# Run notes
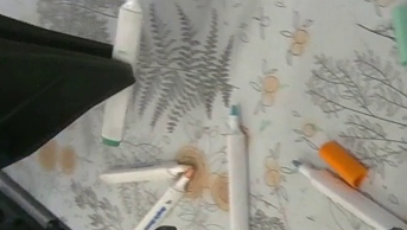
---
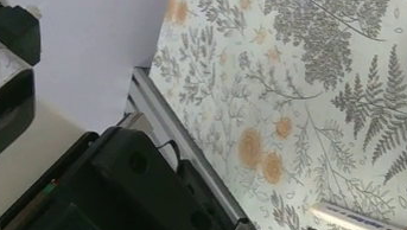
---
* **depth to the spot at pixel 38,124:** 19.5 centimeters.
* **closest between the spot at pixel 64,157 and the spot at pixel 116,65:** The spot at pixel 64,157.
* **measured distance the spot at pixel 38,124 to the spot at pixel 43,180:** 2.0 centimeters.
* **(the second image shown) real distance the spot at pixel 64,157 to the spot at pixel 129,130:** 2.6 centimeters.
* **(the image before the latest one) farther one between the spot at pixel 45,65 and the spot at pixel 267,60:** The spot at pixel 267,60.
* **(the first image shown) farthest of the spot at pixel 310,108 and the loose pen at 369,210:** The spot at pixel 310,108.
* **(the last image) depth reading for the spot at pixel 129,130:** 19.4 centimeters.
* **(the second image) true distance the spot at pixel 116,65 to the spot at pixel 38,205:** 57.0 centimeters.
